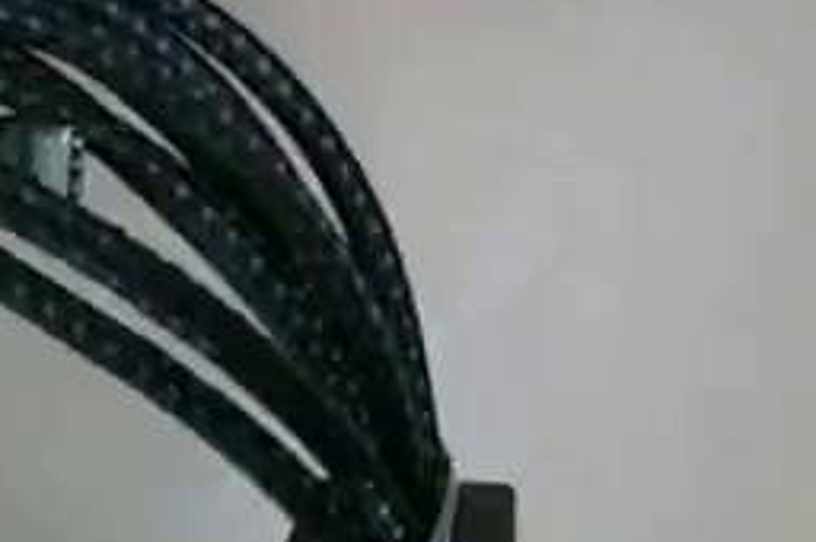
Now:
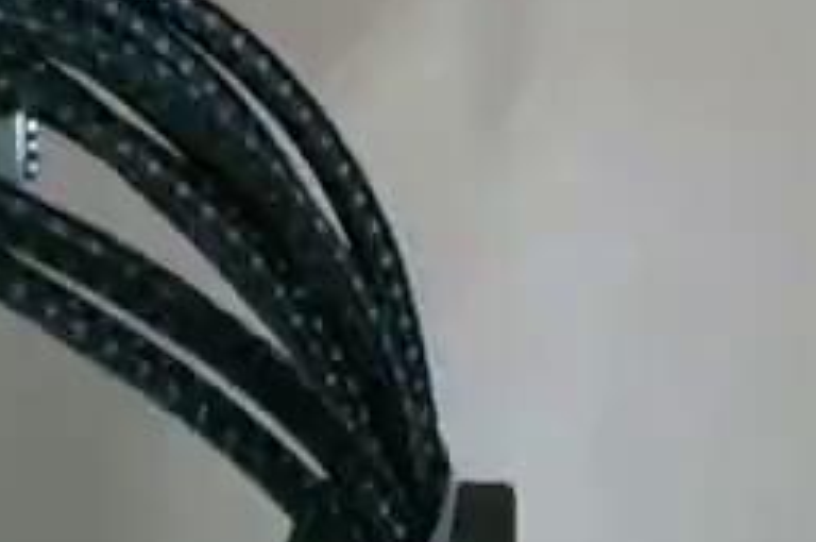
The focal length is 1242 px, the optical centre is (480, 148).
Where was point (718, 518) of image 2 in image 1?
out of view
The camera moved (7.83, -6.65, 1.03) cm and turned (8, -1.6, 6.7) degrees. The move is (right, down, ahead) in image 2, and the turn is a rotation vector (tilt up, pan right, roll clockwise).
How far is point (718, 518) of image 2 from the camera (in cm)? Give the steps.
Match in image 1: out of view, so can't triangulate
Depth ≈ 37.4 cm
